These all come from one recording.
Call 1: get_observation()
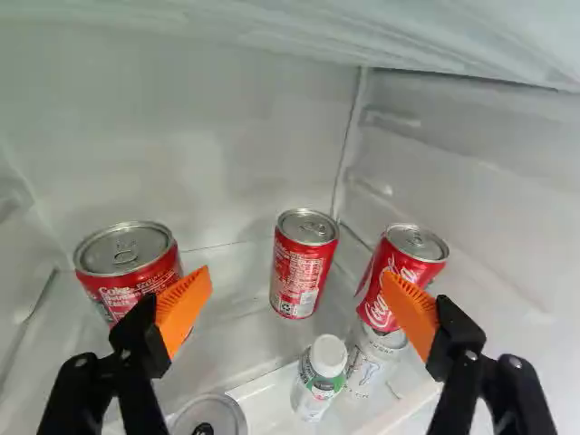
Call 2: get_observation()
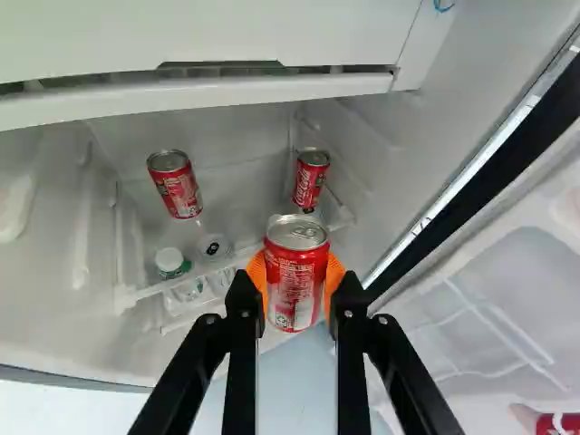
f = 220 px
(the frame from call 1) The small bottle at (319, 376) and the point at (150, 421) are 18.0 centimeters apart.
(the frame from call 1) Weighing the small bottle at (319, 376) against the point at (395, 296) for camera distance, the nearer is the point at (395, 296).
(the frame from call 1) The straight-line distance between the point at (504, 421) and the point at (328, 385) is 16.4 centimeters.
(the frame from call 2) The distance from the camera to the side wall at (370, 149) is 33.6 centimeters.
